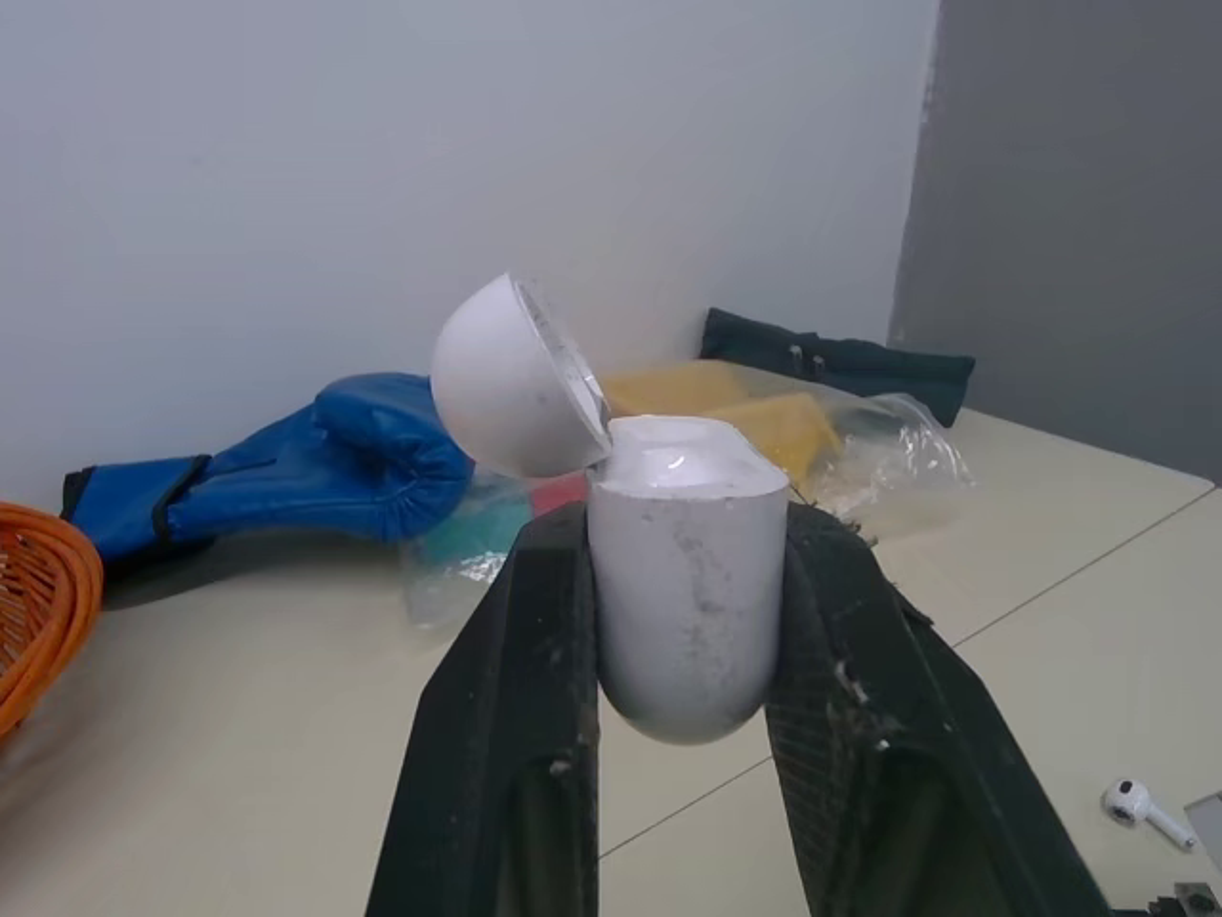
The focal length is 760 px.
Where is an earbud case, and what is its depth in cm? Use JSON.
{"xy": [686, 591], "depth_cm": 7.2}
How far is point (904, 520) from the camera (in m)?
0.534
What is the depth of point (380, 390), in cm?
45.4
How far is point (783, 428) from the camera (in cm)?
54.6
